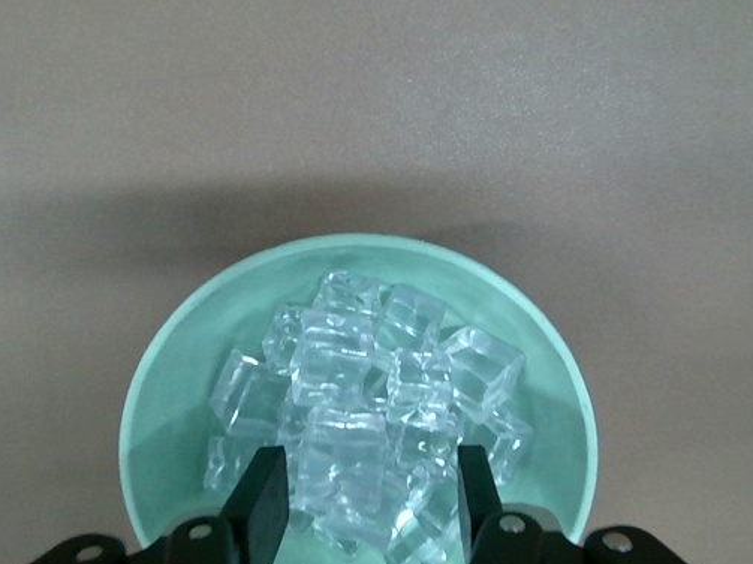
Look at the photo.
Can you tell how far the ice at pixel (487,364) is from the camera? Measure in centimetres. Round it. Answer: Its depth is about 19 cm.
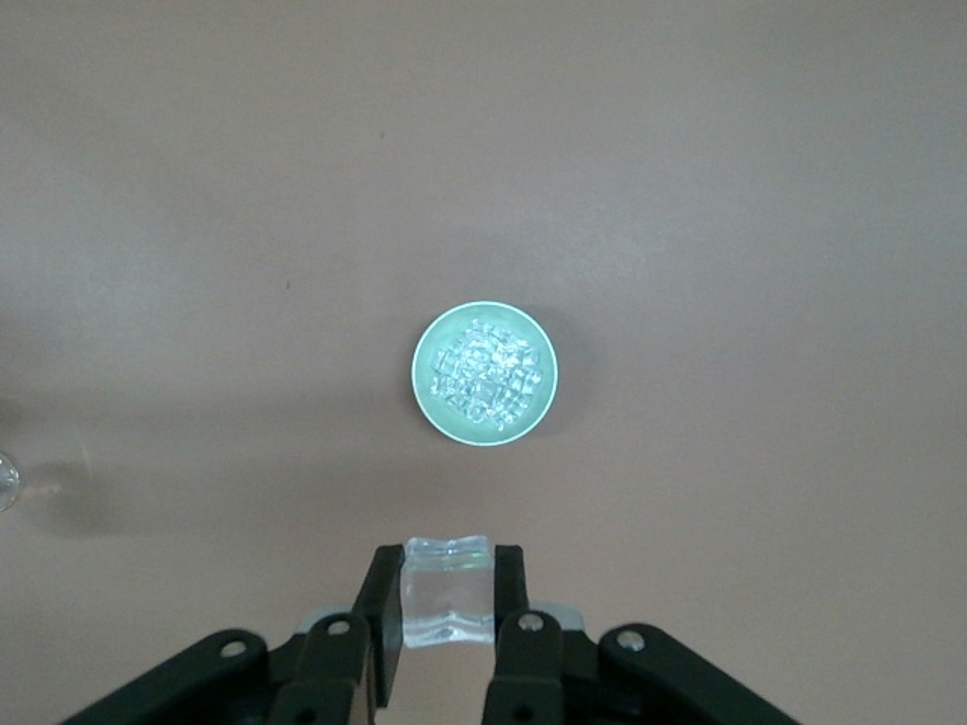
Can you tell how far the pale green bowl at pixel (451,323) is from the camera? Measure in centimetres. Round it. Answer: Its depth is about 55 cm.
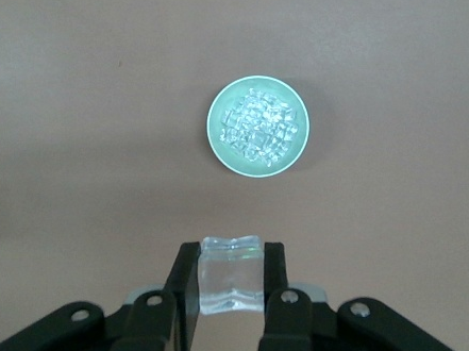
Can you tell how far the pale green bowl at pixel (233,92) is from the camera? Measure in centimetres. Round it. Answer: Its depth is about 56 cm.
